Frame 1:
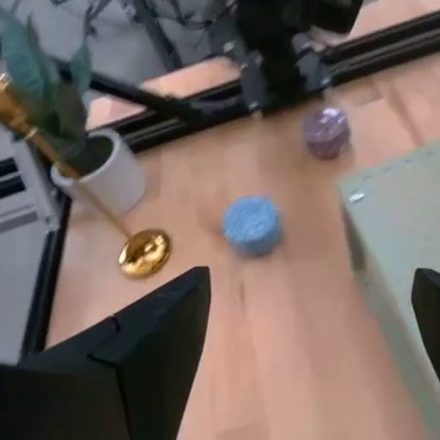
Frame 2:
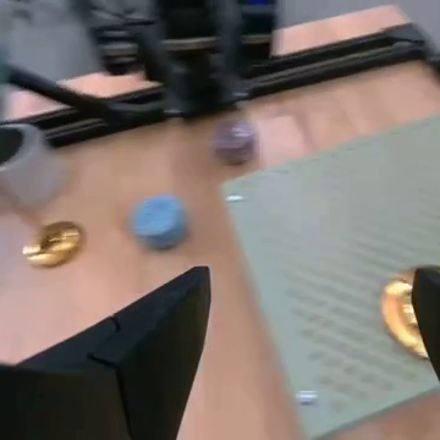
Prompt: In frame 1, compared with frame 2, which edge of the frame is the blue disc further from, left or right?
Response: left

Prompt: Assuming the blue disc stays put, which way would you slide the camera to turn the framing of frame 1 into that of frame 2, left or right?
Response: right

